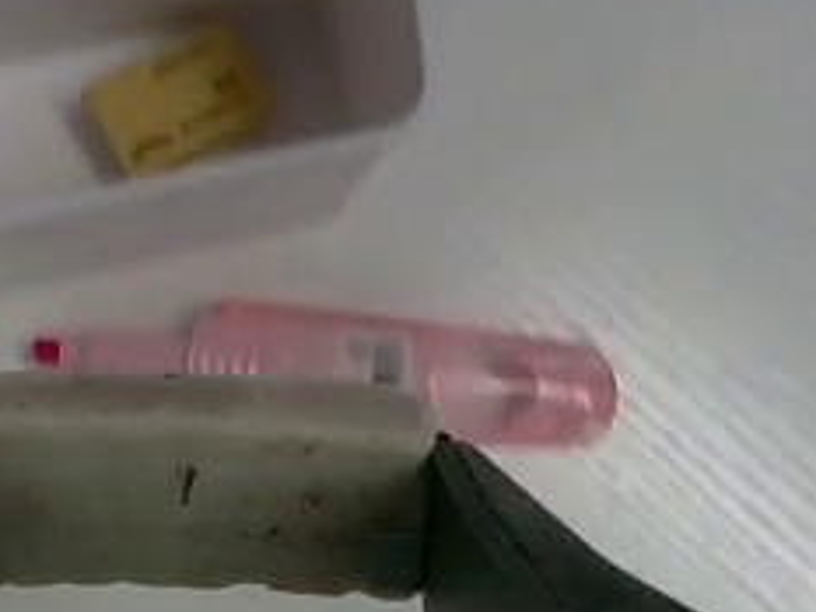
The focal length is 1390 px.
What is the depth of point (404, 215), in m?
0.290
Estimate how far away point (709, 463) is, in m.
0.286
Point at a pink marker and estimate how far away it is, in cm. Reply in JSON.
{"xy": [495, 386], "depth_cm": 27.7}
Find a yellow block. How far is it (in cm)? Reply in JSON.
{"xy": [176, 106], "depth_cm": 27.4}
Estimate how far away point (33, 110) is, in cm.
28.4
